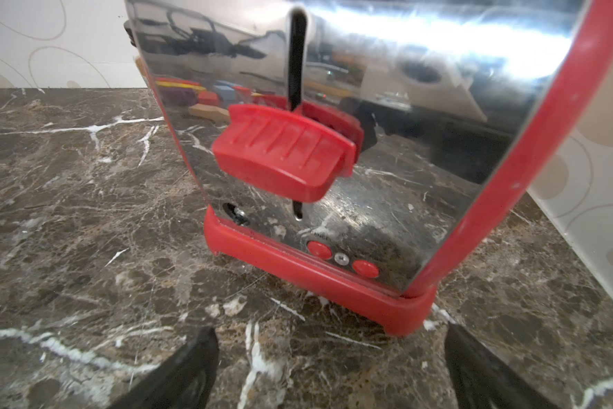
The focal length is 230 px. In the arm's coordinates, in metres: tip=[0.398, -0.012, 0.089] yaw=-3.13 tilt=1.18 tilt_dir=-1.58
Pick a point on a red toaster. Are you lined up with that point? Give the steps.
Red toaster: pixel (283, 158)
Spot straight below the gripper: (326, 370)
Gap right in the picture ≈ -0.017 m
Gap up in the picture ≈ 0.029 m
Picture right, in the arm's axes = (cos(yaw), sin(yaw)) = (cos(-3.13), sin(-3.13)) = (-1.000, -0.012)
Picture up, in the arm's axes = (-sin(yaw), cos(yaw)) = (0.012, -1.000)
Move = gap right * picture right + gap up * picture up = -0.017 * (-1.000, -0.012) + 0.029 * (0.012, -1.000) = (0.017, -0.029) m
New position = tip + move = (0.398, -0.012) + (0.017, -0.029) = (0.415, -0.041) m
Length of the move = sqrt(0.017^2 + (-0.029)^2) = 0.034 m
Lined up (within 0.02 m)? 0.034 >= 0.02, so no
